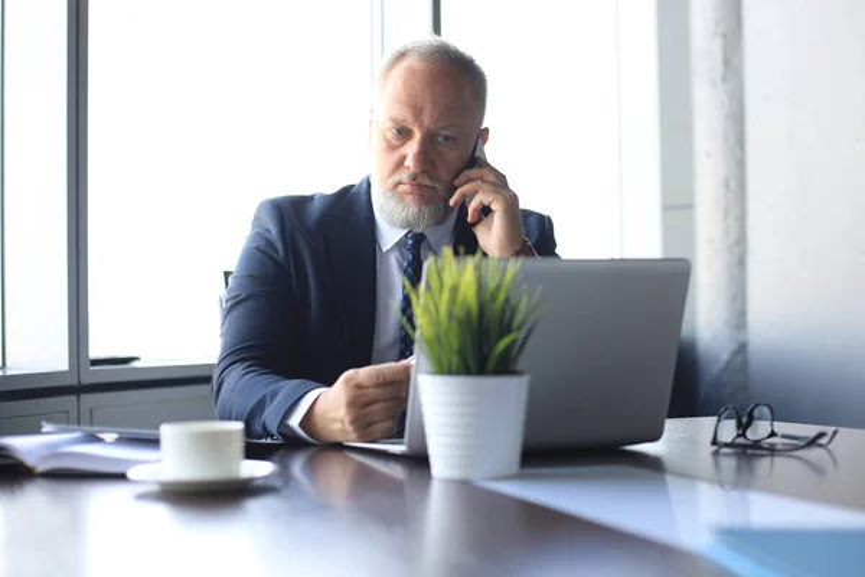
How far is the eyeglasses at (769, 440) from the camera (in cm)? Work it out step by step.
Endpoints: (714, 423), (838, 432)
Physical span ≈ 19.7 cm
Span in pixels = √((838 - 714)² + (432 - 423)²) = 124 px
Focal length ≈ 1060 px
Depth = focal length × physical span / span in pixels = 1060 × 19.7 / 124 = 168.4 cm
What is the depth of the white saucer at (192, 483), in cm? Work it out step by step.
Endpoints: (125, 475), (275, 472)
Physical span ≈ 17.9 cm
Span in pixels = √((275 - 125)² + (475 - 472)²) = 150 px
Depth = focal length × physical span / span in pixels = 1060 × 17.9 / 150 = 126.5 cm
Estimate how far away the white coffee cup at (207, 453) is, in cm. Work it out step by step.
Endpoints: (160, 448), (245, 448)
Physical span ≈ 10.3 cm
Span in pixels = 245 - 160 = 85 px
Depth = focal length × physical span / span in pixels = 1060 × 10.3 / 85 = 128.4 cm
